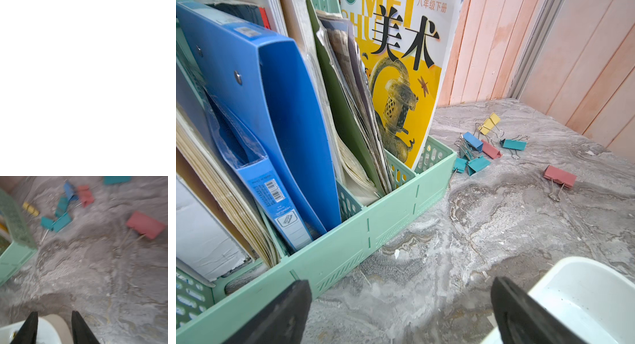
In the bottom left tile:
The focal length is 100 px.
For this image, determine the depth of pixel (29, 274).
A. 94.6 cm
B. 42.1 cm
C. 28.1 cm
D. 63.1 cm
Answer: C. 28.1 cm
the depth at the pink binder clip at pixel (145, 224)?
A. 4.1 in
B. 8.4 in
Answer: B. 8.4 in
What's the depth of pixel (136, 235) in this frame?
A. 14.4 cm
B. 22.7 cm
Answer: B. 22.7 cm
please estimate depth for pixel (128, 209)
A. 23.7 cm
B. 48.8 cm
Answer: A. 23.7 cm
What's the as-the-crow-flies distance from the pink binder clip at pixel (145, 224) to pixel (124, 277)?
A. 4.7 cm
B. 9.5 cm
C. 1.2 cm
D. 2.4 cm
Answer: B. 9.5 cm
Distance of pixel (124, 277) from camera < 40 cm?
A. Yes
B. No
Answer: A. Yes
